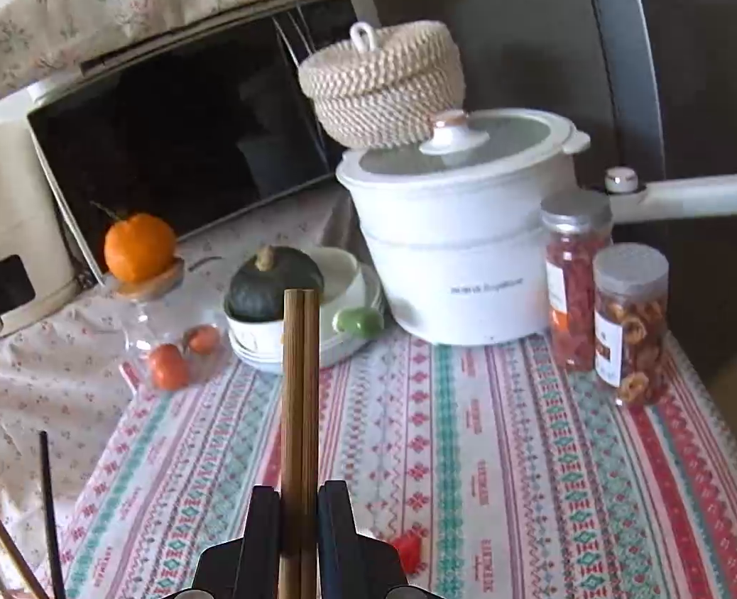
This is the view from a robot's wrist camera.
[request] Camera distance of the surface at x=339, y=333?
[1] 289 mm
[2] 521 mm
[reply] 2
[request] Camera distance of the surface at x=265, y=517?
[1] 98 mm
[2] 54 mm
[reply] 1
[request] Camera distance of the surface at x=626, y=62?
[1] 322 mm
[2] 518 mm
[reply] 2
